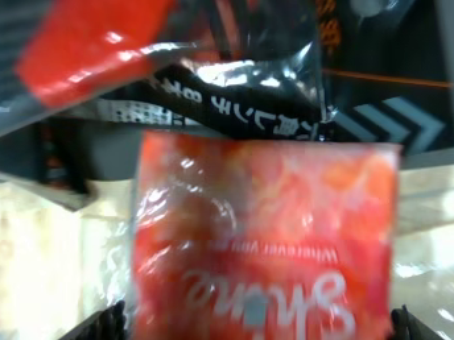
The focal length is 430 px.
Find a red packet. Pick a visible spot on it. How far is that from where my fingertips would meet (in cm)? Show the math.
Where the fingertips would meet: at (248, 334), depth ≈ 9.5 cm
Red packet: at (261, 327), depth ≈ 7.8 cm
Forward = object depth - fingertip depth = 7.8 - 9.5 = -1.7 cm
Right of the fingertips ≈ 0.3 cm
Down from the fingertips ≈ -0.7 cm
Straight-line distance = √(forward² + right² + down²) = √((-1.7)² + 0.3² + (-0.7)²) = 1.9 cm
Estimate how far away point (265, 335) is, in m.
0.077
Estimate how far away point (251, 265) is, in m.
0.080
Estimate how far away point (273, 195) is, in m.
0.083
